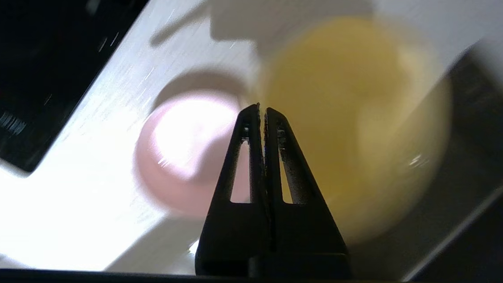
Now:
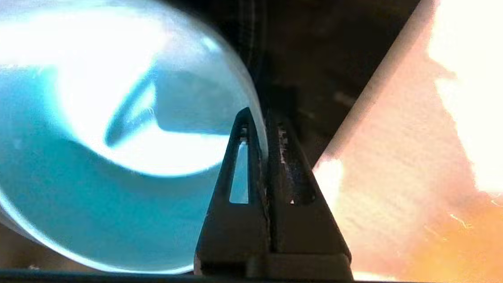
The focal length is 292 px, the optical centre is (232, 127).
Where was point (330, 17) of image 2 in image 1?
out of view
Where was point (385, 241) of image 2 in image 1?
[201, 44]
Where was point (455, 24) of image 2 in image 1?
out of view
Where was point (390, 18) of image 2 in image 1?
out of view
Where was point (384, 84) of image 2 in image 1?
out of view
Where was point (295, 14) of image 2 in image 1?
out of view
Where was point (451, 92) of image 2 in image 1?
out of view
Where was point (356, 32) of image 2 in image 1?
out of view
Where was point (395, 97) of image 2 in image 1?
out of view
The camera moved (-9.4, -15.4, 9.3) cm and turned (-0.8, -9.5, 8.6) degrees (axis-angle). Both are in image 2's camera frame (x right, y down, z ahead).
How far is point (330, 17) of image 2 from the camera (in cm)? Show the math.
In image 1: out of view, so can't triangulate
Estimated depth ≈ 14.4 cm
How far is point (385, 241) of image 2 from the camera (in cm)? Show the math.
In image 1: (201, 44)
Lens distortion: small
Without the rotation = (201, 44) rotated by (0.8, 9.5, -8.6) degrees = (237, 42)
Shift in y = 42 - 241 = -199 px
Pixels from centre = 42 - 127 = -85 px
Depth = (focal length · move down - pixels from centre · move ahead) / shift = (292 · (-15.4) - (-85) · 9.3) / (-199) = (-4496.8 - (-790.5)) / (-199) = -3706.3 / (-199) = 18.6 cm
